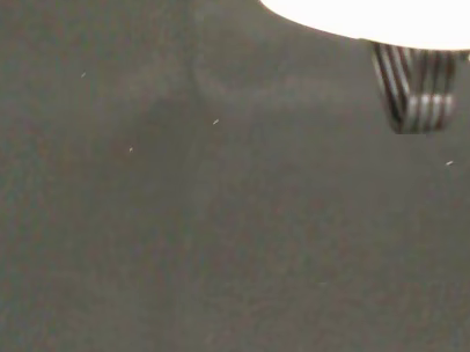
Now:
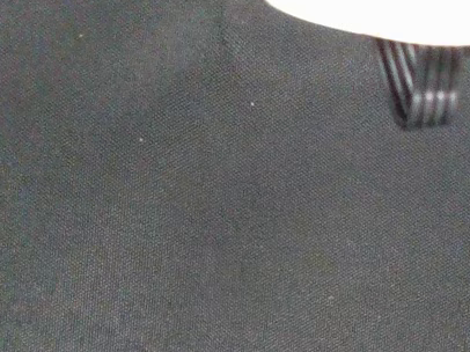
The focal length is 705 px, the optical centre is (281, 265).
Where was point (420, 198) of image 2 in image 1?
[350, 190]
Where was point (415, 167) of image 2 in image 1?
[345, 166]
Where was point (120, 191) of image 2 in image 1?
[113, 193]
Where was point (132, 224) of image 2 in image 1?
[123, 218]
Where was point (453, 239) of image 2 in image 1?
[378, 221]
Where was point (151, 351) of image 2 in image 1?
[140, 318]
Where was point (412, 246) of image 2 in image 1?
[346, 227]
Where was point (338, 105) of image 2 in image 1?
[282, 121]
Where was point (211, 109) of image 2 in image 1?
[182, 127]
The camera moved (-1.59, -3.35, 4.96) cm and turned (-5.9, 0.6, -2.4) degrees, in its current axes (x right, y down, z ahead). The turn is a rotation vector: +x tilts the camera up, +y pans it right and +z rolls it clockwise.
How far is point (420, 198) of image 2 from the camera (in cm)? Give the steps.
Match in image 1: (350, 190)
Lens distortion: small
Without the rotation = (350, 190) rotated by (5.9, -0.6, 2.4) degrees = (348, 119)
Disparity in y = 119 − 198 = -79 px
Pixels from centre = 119 − 265 = -146 px
Depth = (focal length × move down − pixels from centre × move ahead) ÷ disparity = (705 × (-3.35) − (-146) × 4.96) ÷ (-79) = (-2361.75 − (-724.16)) ÷ (-79) = -1637.59 ÷ (-79) = 20.7 cm
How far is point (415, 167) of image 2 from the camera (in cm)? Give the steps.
Match in image 1: (345, 166)
Lens distortion: small
Without the rotation = (345, 166) rotated by (5.9, -0.6, 2.4) degrees = (344, 93)
Disparity in y = 93 − 167 = -74 px
Pixels from centre = 93 − 265 = -172 px
Depth = (focal length × move down − pixels from centre × move ahead) ÷ disparity = (705 × (-3.35) − (-172) × 4.96) ÷ (-74) = (-2361.75 − (-853.12)) ÷ (-74) = -1508.63 ÷ (-74) = 20.4 cm
